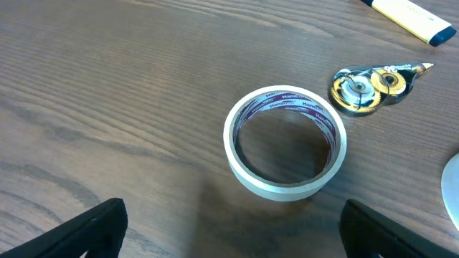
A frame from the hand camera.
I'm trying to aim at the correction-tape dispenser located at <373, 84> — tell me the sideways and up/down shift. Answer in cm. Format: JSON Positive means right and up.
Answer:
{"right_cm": 12.4, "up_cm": 1.8}
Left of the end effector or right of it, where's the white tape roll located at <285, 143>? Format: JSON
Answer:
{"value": "right"}
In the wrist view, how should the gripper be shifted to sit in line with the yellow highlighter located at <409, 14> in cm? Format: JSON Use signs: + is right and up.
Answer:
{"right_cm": 18.6, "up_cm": 7.4}
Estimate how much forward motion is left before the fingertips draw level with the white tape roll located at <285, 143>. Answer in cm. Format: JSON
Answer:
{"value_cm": 10.0}
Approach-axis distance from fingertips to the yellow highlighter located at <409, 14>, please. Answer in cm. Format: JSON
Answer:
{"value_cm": 19.8}
